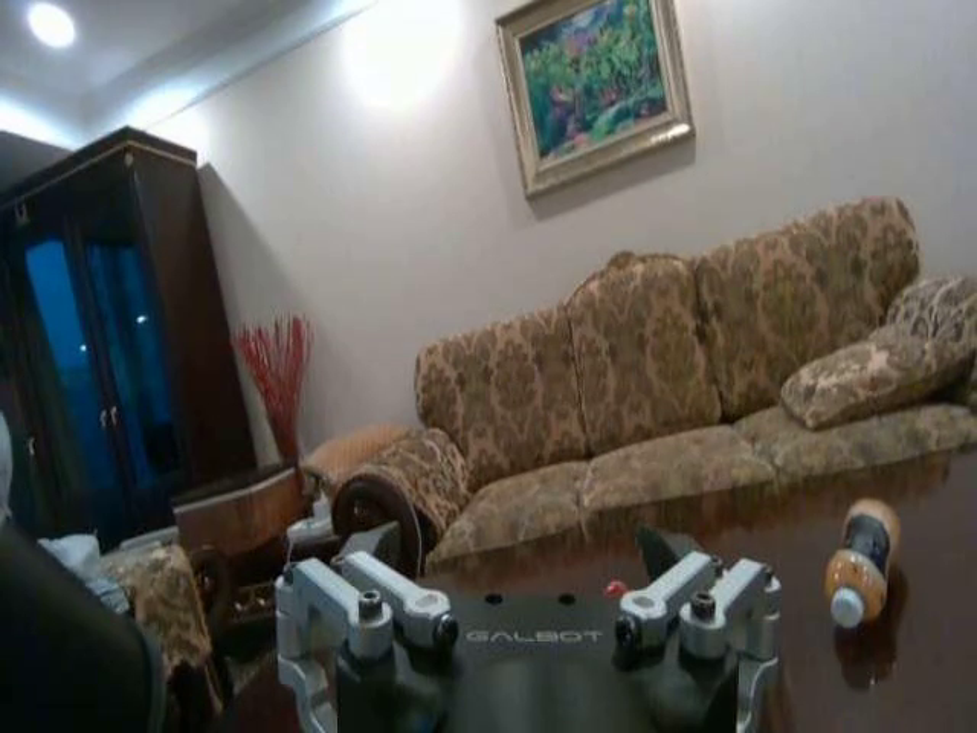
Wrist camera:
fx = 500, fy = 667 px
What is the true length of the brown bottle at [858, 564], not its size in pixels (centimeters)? Around 18.4 cm, longest side.
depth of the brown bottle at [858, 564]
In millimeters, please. Around 617 mm.
